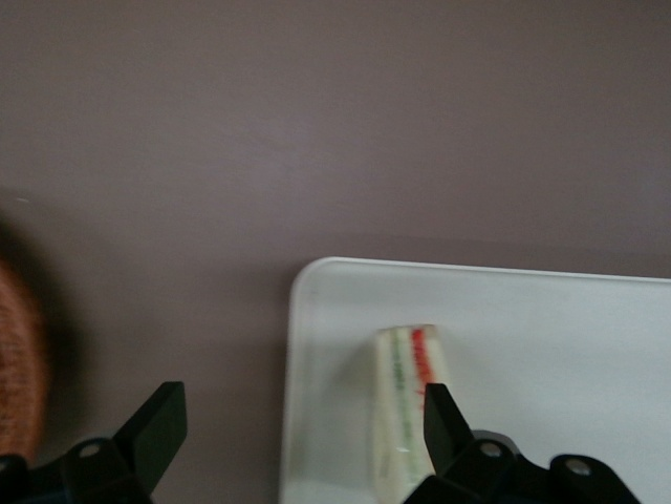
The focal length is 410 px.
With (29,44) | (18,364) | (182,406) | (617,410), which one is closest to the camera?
(182,406)

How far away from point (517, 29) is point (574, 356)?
277 mm

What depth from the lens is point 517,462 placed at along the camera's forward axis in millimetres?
101

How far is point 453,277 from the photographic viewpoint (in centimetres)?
34.0

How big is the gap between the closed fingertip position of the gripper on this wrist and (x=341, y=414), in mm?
201

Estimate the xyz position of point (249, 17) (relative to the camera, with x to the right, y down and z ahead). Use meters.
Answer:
(-0.070, -0.188, 0.317)

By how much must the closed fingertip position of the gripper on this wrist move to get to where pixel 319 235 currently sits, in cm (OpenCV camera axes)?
(-0.4, -7.0, 17.2)

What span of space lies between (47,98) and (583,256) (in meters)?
0.46

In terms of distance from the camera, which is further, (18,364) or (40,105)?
(40,105)

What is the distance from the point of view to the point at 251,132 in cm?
32.6

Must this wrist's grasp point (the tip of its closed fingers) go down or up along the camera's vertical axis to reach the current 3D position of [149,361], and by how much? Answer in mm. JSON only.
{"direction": "down", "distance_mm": 35}

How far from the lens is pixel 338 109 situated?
0.33m

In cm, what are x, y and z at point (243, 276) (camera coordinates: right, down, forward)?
(-7.8, 1.6, 33.6)

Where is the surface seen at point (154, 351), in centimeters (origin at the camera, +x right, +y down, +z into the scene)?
(-15.3, 7.8, 33.8)

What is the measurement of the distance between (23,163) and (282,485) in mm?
340

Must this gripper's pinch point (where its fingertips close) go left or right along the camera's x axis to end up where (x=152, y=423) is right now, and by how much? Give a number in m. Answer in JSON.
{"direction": "left", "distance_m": 0.043}

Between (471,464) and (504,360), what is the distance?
277 mm

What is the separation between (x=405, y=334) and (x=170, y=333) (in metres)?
0.19

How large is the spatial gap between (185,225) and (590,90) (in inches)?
13.79

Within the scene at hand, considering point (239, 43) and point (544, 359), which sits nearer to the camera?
point (239, 43)

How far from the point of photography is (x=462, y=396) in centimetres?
35.0

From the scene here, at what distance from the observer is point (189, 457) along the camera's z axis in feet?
1.14

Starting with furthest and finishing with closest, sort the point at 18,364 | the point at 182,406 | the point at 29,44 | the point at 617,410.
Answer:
1. the point at 617,410
2. the point at 29,44
3. the point at 18,364
4. the point at 182,406

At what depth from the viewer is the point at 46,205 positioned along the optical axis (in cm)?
32.3

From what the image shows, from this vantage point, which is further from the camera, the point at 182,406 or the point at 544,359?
the point at 544,359

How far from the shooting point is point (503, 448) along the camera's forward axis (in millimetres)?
103

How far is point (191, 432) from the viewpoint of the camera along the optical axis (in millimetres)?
346
